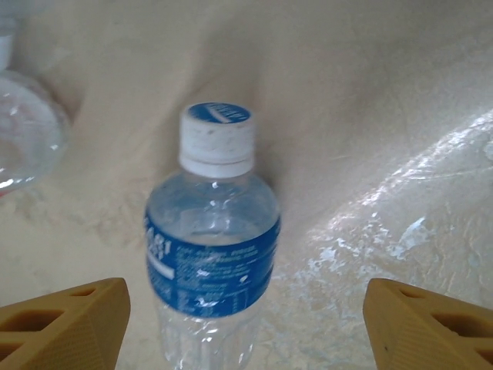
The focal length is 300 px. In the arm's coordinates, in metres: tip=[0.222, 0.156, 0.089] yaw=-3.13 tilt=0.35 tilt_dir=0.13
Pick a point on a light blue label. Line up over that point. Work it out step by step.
Light blue label: at (204, 281)
Spot straight below the gripper: (300, 178)
Offset right in the image ≈ -0.024 m
Offset up in the image ≈ -0.022 m
Image right, in the arm's axes = (cos(yaw), sin(yaw)) = (cos(-3.13), sin(-3.13)) = (-1.000, -0.012)
Image up, in the arm's axes = (-sin(yaw), cos(yaw)) = (0.012, -1.000)
Move = offset right × image right + offset up × image up = -0.024 × (-1.000, -0.012) + (-0.022) × (0.012, -1.000) = (0.024, 0.022) m
Goal = tip + move = (0.222, 0.156) + (0.024, 0.022) = (0.246, 0.178) m
Length of the move = √(0.024² + 0.022²) = 0.033 m
Lined up already (within 0.02 m)? 0.033 ≥ 0.02, so no
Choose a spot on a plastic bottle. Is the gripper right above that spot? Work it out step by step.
Plastic bottle: at (212, 223)
Spot straight below the gripper: (300, 178)
Offset right in the image ≈ -0.023 m
Offset up in the image ≈ 0.002 m
Image right, in the arm's axes = (cos(yaw), sin(yaw)) = (cos(-3.13), sin(-3.13)) = (-1.000, -0.012)
Image up, in the arm's axes = (-sin(yaw), cos(yaw)) = (0.012, -1.000)
Move = offset right × image right + offset up × image up = -0.023 × (-1.000, -0.012) + 0.002 × (0.012, -1.000) = (0.023, -0.002) m
Goal = tip + move = (0.222, 0.156) + (0.023, -0.002) = (0.245, 0.154) m
Length of the move = √(0.023² + (-0.002)²) = 0.023 m
Lined up (within 0.02 m)? 0.023 ≥ 0.02, so no
